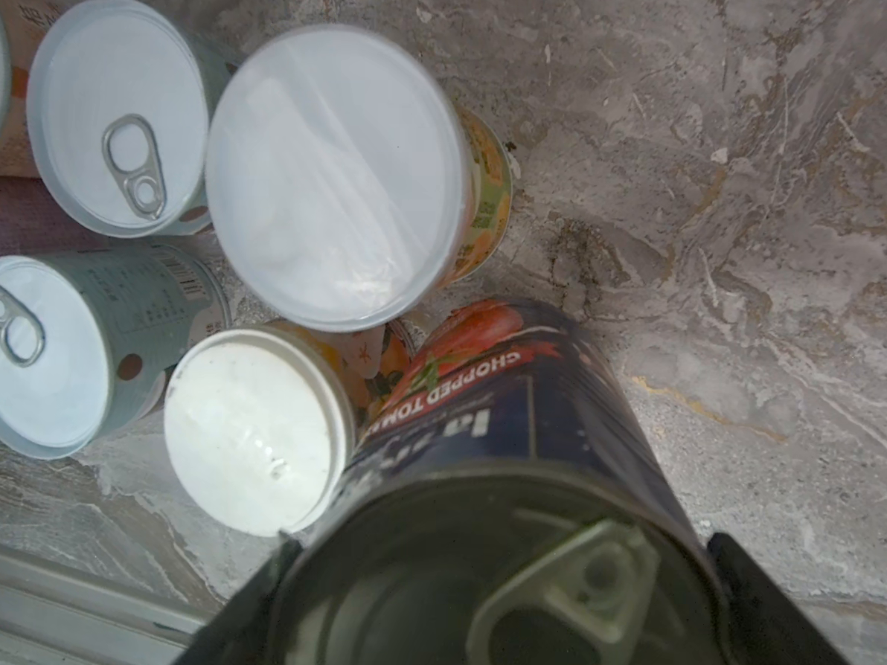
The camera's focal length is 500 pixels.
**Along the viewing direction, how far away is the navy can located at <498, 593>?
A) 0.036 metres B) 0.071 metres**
B)

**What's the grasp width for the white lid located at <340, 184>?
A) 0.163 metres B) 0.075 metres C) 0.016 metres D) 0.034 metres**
B)

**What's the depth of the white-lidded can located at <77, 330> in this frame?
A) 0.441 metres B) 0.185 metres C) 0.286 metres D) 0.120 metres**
B)

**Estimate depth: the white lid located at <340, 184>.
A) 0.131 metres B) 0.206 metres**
A)

